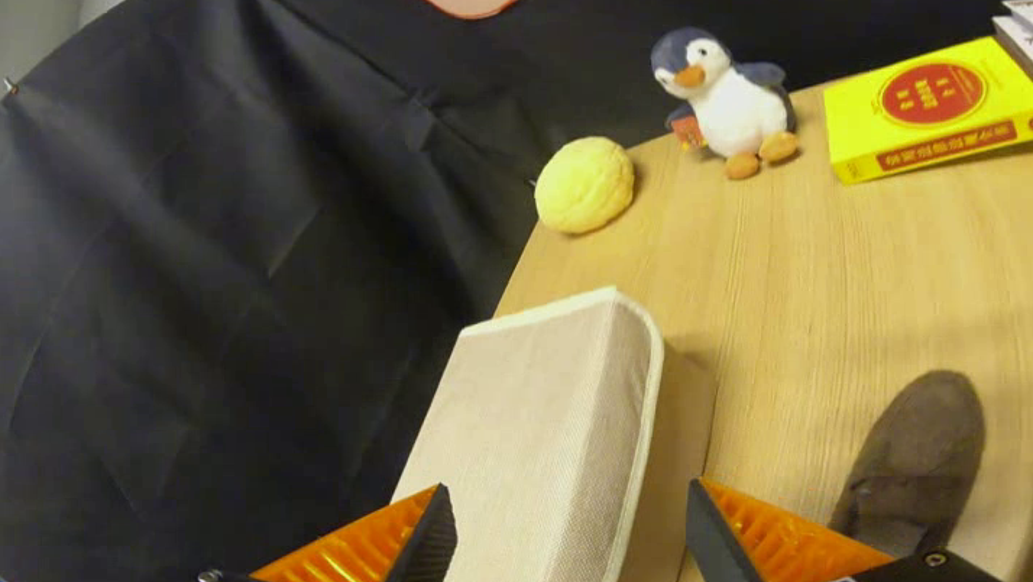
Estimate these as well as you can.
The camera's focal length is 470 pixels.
If you extend the line from the yellow book through the yellow ball beyond the yellow ball, does it keep heading right or left horizontally?
left
If the arm must grab whichever item is horizontally nearer the left edge of the image, which does it take, the yellow book or the penguin?
the penguin
Would the test x < width / 2 evaluate to true for the penguin?
no
